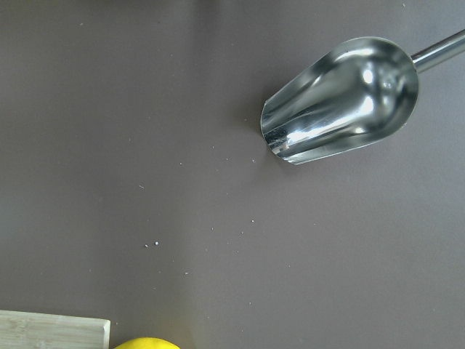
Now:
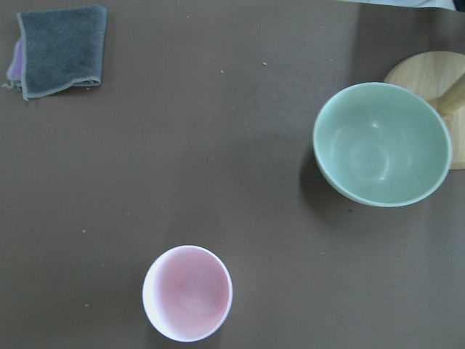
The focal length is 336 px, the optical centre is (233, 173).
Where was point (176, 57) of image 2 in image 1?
out of view
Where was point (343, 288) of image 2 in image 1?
[104, 58]
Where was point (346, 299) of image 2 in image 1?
[106, 69]
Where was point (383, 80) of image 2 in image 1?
out of view
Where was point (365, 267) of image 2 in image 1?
[127, 35]
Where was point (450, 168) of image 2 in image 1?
out of view
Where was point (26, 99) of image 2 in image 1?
out of view
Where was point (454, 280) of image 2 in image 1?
[216, 42]
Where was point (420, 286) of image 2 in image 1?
[181, 50]
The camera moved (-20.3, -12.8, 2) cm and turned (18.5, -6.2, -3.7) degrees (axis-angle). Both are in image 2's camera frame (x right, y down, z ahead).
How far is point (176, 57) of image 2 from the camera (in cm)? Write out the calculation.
Match in image 1: out of view, so can't triangulate
Depth by eye ~ 44.8 cm
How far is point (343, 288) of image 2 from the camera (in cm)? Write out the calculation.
Match in image 1: (104, 58)
Lens distortion: small
Without the rotation = (104, 58) rotated by (-18.5, 6.2, 3.7) degrees = (154, 166)
Shift in x = 154 - 343 = -189 px
Pixels from centre = 154 - 233 = -79 px
Depth = (focal length * move right - pixels from centre * move ahead) / shift = (336 * (-20.3) - (-79) * 2) / (-189) = (-6820.8 - (-158)) / (-189) = -6662.8 / (-189) = 35.3 cm
